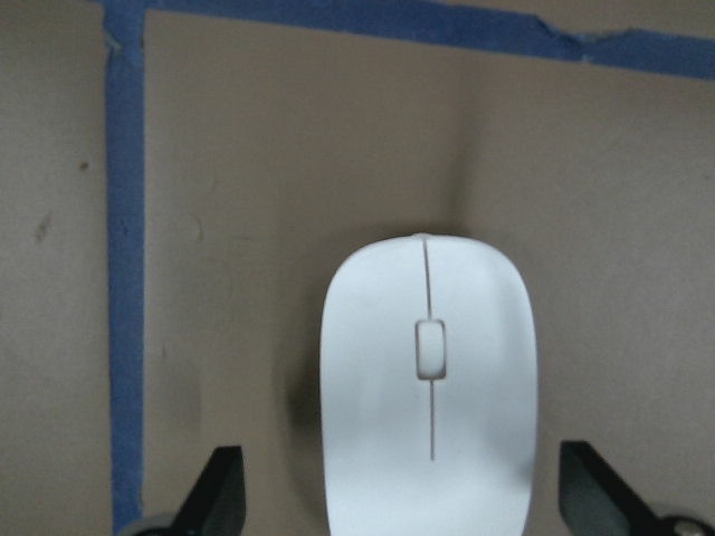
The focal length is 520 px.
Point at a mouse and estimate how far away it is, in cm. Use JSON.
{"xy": [427, 391], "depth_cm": 13.5}
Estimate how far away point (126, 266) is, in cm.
14.7
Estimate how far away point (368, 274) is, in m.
0.14
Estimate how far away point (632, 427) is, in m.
0.17
